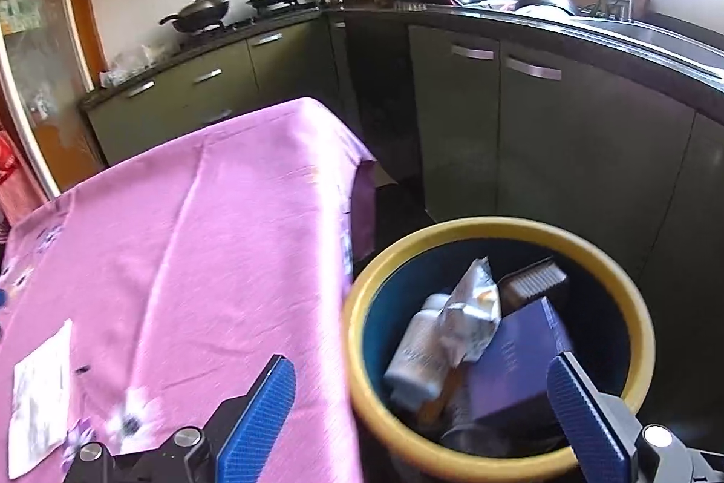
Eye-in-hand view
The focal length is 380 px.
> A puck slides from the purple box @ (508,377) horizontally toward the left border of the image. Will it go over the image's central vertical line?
Yes
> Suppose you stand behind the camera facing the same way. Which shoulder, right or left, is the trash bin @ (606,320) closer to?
Right
